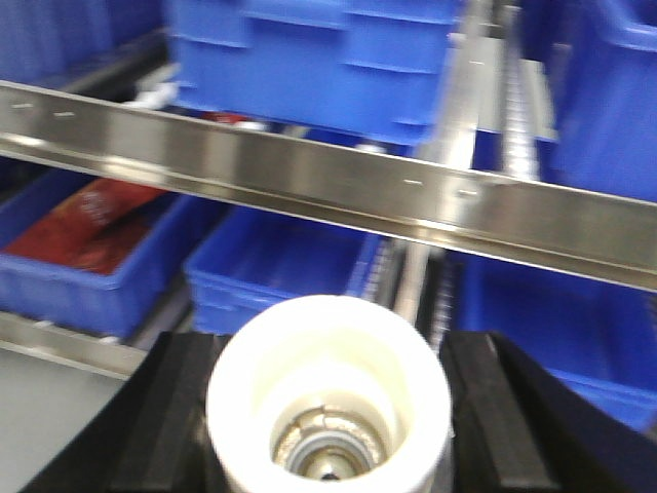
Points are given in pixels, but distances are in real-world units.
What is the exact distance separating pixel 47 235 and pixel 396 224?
0.81 m

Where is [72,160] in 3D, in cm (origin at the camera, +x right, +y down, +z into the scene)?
(-31.4, -8.6, 62.7)

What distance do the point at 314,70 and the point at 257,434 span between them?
20.01 inches

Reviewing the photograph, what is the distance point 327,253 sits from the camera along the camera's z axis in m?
1.11

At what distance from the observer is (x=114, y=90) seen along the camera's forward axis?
68.6cm

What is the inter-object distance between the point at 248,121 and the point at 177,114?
8.2cm

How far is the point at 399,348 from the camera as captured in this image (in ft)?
0.34

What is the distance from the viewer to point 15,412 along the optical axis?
990mm

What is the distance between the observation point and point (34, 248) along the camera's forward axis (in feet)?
3.36

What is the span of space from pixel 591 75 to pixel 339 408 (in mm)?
493

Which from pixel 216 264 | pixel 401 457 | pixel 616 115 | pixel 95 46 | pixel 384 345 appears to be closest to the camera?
pixel 401 457

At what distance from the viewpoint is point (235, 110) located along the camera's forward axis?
0.62 metres

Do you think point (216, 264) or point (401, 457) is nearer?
point (401, 457)

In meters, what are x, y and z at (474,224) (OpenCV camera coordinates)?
(0.157, -0.007, 0.544)

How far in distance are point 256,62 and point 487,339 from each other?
1.690 feet

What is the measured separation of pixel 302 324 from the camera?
111 mm

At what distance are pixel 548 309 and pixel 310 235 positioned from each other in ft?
1.72

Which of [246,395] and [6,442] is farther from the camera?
[6,442]

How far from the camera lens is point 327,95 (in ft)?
1.88

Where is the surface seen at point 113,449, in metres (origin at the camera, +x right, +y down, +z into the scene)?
(-0.032, 0.032, 0.076)

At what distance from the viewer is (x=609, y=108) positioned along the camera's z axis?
0.47 m

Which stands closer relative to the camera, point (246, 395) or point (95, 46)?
point (246, 395)

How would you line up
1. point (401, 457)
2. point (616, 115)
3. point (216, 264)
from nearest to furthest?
1. point (401, 457)
2. point (616, 115)
3. point (216, 264)
